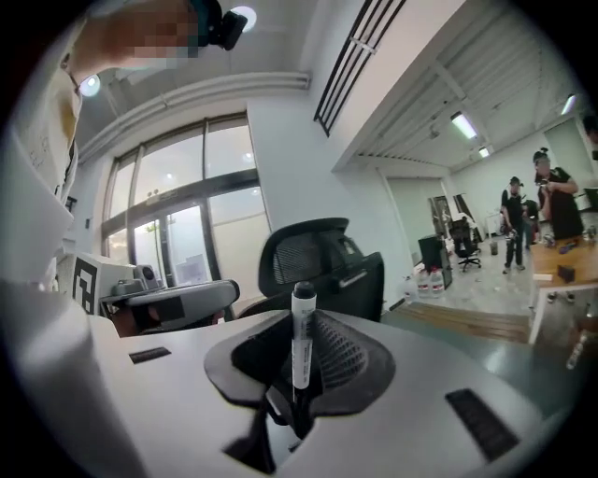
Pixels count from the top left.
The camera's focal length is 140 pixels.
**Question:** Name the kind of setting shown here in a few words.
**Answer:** An indoor office or workshop space

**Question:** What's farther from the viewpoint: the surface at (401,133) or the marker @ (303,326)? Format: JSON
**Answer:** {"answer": "surface at (401,133)"}

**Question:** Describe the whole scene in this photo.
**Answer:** A white marker with a dark cap stands upright near the camera, in front of a black, ridged gripper part on a pale surface. Behind it are a black mesh-backed chair and tall windows in a white-walled room. On the right, people in dark clothes stand near a wooden table under ceiling lights.

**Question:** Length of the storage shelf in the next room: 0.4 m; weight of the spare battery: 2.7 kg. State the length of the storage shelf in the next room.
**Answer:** The storage shelf in the next room is 0.4 m long.

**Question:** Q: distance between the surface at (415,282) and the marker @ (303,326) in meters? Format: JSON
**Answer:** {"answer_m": 3.05}

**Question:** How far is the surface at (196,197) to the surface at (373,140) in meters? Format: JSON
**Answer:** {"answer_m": 3.21}

